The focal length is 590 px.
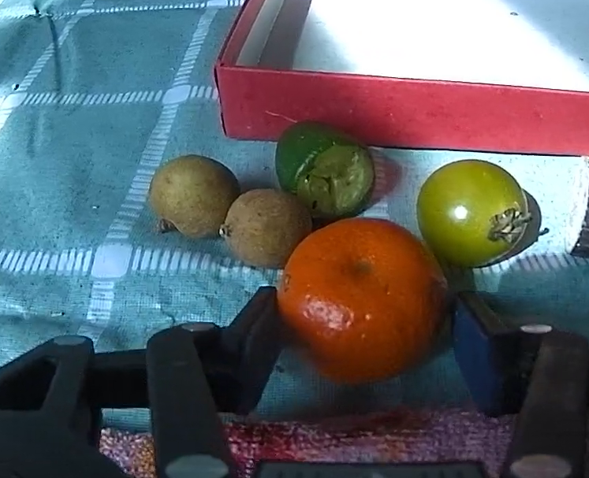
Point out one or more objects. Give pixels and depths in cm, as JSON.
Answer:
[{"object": "empty red tray", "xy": [544, 118], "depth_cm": 20.3}]

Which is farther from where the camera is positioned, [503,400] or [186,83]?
[186,83]

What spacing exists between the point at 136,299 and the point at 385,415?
0.283ft

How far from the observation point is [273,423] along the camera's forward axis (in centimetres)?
13.7

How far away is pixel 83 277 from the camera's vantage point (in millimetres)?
189

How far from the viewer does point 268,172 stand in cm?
22.1

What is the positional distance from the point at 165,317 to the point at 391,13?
221mm

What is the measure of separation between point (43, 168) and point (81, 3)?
17.8 cm

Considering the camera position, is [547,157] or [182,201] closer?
[182,201]

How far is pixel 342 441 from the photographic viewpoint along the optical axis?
13.0 cm

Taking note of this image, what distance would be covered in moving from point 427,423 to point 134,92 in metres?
0.207

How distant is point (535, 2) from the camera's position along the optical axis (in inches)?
12.59

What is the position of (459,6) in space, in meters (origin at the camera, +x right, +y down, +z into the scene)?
(0.095, -0.135, 0.313)

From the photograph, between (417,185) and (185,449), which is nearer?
(185,449)

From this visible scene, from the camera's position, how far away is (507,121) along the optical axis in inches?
8.14

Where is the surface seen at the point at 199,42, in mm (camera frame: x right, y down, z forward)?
(-53, -104, 301)

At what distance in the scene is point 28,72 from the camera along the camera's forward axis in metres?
0.290

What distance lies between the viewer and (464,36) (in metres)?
0.290
